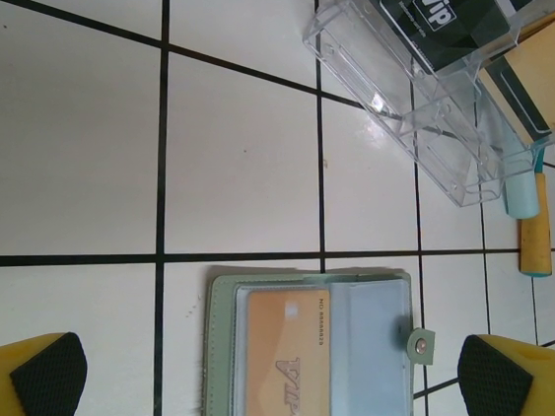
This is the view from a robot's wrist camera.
Operator: Which side should I shove the black VIP card located at (436, 20) from, right or left, so it slides out of the frame across the more distant side edge?
Robot: right
Operator: If a tool sits on the right side of the black VIP card located at (436, 20) in the camera's view and pushes it sideways, will the black VIP card located at (436, 20) move away from the gripper?
Robot: no
Operator: Which way, left or right, is the correct direction to pan the camera to centre the card holder located at (372, 352)?
Robot: right
